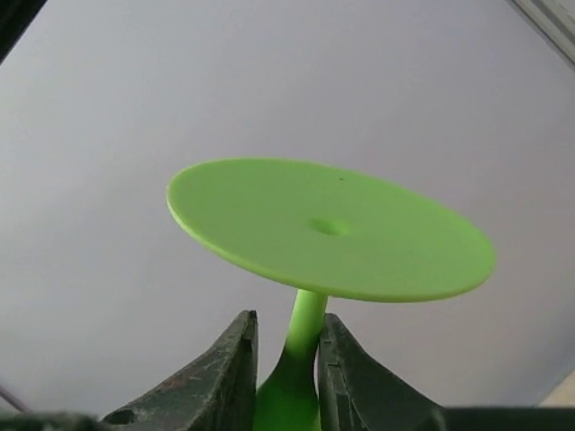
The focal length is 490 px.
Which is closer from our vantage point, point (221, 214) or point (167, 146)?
point (221, 214)

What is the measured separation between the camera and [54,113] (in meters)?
0.720

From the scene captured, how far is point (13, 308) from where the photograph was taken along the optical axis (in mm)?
767

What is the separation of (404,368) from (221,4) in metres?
0.615

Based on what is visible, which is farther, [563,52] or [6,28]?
[6,28]

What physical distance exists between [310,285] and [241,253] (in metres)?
0.017

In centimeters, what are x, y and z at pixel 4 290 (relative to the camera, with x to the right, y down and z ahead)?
(-43.8, 11.7, 76.3)

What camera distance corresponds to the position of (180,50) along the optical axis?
70.6cm

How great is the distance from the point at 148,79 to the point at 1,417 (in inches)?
28.71

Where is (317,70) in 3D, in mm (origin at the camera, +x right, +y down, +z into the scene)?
(42, -203, 711)

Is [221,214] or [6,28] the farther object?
[6,28]

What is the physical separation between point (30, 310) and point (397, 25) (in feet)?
2.283

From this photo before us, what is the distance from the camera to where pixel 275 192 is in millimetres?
136

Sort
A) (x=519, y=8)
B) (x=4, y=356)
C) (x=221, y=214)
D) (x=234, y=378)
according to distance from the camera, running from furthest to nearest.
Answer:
1. (x=4, y=356)
2. (x=519, y=8)
3. (x=221, y=214)
4. (x=234, y=378)

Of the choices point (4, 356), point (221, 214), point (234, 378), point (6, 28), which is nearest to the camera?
point (234, 378)

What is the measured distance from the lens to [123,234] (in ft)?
2.442

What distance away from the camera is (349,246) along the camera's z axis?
0.380 feet

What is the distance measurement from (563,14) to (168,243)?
64.3 cm

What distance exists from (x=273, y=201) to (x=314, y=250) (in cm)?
2.5

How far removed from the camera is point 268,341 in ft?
2.505

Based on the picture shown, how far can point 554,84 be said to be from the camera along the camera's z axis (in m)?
0.713

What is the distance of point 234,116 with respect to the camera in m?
0.720

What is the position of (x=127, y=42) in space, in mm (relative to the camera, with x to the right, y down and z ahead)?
(-221, -239, 704)
